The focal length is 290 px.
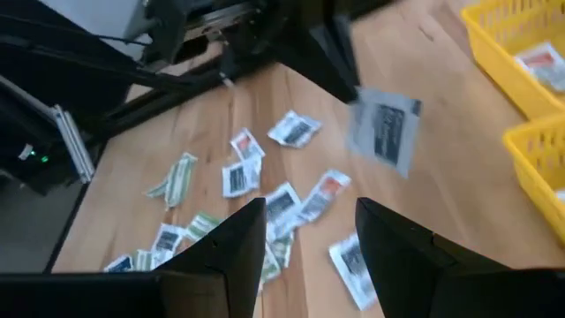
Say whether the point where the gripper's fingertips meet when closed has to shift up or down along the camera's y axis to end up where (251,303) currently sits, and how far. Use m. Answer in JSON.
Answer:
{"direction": "down", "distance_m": 0.023}

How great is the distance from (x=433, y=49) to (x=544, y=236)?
0.786 ft

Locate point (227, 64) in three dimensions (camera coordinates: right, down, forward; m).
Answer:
(-0.110, -0.168, 0.508)

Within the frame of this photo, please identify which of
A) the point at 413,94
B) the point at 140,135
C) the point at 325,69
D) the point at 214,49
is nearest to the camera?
the point at 325,69

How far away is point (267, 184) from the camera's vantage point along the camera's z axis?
1.113ft

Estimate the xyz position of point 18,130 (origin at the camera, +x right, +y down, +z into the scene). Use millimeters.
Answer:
(-613, -66, 642)

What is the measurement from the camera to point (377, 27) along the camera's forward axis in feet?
1.383

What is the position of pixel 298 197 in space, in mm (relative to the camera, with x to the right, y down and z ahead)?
(11, 41, 309)

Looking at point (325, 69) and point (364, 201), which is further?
point (325, 69)

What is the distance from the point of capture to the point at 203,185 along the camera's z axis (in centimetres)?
38.9

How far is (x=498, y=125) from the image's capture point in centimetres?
25.9

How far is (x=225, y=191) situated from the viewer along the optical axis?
1.185ft

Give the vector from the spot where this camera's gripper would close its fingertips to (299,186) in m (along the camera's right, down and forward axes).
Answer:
(0.001, 0.012, 0.208)

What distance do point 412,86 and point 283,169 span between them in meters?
0.178

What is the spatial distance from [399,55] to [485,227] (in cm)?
23.9

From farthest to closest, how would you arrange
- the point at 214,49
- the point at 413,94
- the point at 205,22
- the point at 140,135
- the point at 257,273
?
the point at 214,49
the point at 140,135
the point at 413,94
the point at 205,22
the point at 257,273

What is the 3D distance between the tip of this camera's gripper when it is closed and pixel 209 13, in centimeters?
10.6

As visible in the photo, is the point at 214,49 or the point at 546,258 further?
the point at 214,49

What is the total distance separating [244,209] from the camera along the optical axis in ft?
0.304

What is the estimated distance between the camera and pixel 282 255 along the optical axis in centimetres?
27.8

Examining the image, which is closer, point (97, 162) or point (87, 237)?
point (87, 237)

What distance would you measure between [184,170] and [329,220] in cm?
24.5

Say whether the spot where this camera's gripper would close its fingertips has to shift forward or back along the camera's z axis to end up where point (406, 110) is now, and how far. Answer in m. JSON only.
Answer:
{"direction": "forward", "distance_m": 0.060}

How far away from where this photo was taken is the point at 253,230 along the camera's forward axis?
8.1 cm

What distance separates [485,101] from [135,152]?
1.751ft

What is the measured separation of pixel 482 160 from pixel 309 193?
6.38 inches

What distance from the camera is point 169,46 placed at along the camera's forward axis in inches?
5.76
